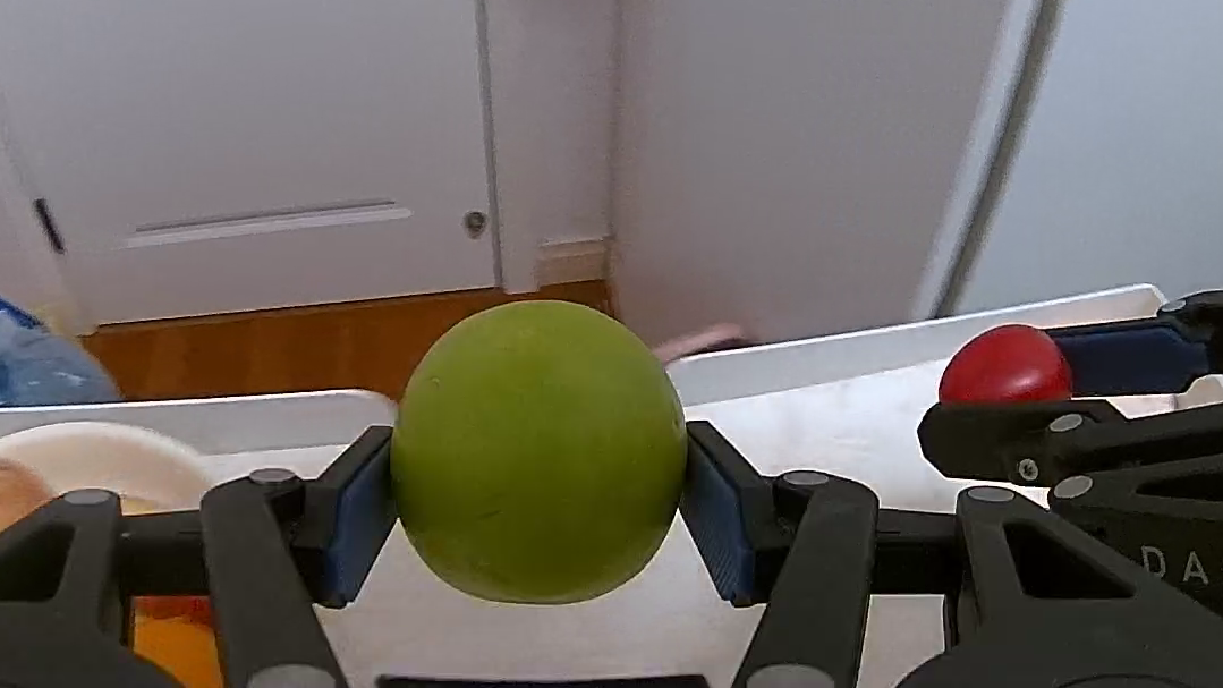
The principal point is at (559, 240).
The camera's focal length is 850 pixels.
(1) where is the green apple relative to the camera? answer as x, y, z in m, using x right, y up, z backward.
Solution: 0.000, -0.028, -0.118
